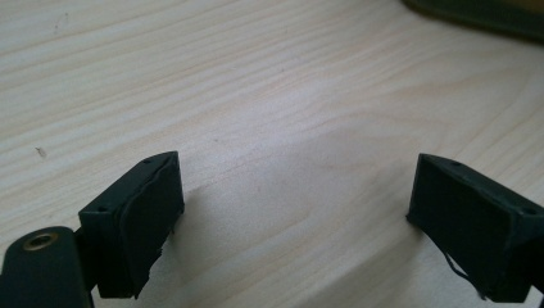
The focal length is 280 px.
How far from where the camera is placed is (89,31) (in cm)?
14.5

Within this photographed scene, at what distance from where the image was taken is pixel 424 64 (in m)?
0.134

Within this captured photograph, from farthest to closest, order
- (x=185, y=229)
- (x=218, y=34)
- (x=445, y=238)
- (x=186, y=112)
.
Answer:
(x=218, y=34) → (x=186, y=112) → (x=185, y=229) → (x=445, y=238)

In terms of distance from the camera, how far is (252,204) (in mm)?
101

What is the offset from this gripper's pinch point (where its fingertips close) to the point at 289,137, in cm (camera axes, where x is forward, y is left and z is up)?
(0.2, 0.3, 1.3)

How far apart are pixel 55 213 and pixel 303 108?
0.339 feet

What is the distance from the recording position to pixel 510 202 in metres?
0.060

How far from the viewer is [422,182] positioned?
83 millimetres

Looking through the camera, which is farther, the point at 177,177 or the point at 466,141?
the point at 466,141

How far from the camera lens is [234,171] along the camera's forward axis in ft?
0.353

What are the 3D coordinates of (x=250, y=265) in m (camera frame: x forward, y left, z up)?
(0.092, 0.006, -0.037)

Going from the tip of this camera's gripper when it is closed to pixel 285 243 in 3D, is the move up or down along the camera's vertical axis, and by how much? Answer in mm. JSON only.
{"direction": "down", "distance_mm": 24}

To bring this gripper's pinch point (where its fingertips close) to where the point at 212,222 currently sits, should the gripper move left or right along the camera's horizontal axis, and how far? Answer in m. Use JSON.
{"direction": "left", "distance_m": 0.031}

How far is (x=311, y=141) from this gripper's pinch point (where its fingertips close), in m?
0.013

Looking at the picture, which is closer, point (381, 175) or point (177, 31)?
point (381, 175)

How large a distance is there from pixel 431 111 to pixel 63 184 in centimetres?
15.4

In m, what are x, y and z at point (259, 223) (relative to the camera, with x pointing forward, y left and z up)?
(0.098, 0.004, -0.025)

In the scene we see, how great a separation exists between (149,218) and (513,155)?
0.444 feet

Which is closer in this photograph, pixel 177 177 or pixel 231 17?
pixel 177 177

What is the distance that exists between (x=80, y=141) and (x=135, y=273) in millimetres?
78

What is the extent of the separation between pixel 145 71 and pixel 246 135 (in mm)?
62

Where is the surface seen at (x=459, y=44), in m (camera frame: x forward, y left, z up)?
(0.141, -0.097, 0.056)

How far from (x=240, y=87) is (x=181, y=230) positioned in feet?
0.218

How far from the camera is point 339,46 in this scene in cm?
14.0

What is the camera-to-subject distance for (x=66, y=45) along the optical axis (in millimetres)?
141

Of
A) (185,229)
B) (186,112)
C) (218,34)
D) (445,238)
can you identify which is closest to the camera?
(445,238)

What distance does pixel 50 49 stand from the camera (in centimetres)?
13.9
